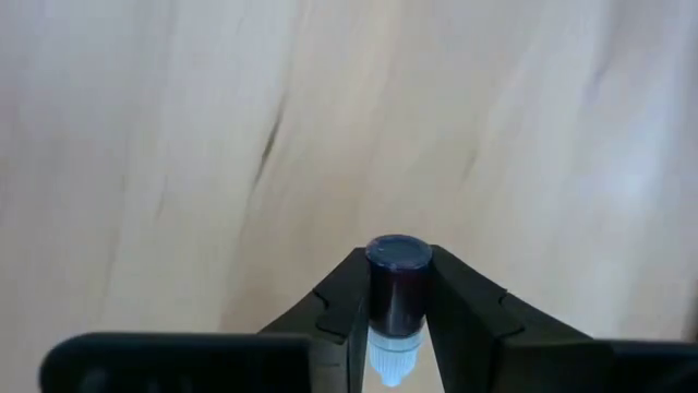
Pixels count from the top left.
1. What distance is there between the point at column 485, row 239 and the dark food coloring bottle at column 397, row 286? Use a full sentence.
The segment joining the point at column 485, row 239 and the dark food coloring bottle at column 397, row 286 has a length of 4 inches.
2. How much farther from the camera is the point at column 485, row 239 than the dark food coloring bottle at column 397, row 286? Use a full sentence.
From the camera, the point at column 485, row 239 is more distant than the dark food coloring bottle at column 397, row 286 by 3 inches.
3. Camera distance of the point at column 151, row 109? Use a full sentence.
In this image, the depth of the point at column 151, row 109 is roughly 6 inches.
